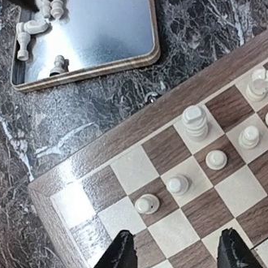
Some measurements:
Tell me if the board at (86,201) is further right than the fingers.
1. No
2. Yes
1
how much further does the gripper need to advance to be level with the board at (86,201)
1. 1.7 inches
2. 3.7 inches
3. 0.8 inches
2
